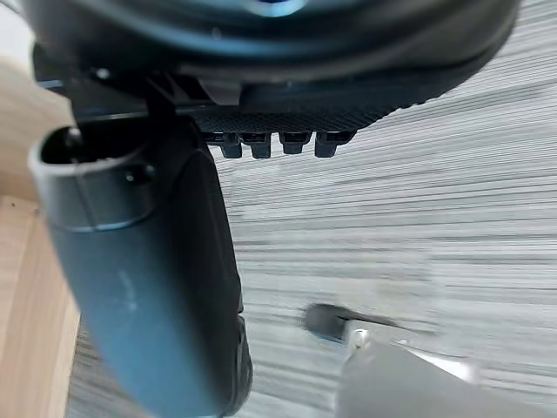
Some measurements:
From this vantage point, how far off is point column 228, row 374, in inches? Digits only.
3.1
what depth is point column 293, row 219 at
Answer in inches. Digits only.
25.2
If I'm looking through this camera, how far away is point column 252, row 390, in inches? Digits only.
22.8
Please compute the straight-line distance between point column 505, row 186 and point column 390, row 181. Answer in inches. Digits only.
7.9
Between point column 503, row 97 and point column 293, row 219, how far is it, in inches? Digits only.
19.7
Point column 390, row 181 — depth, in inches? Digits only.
22.4
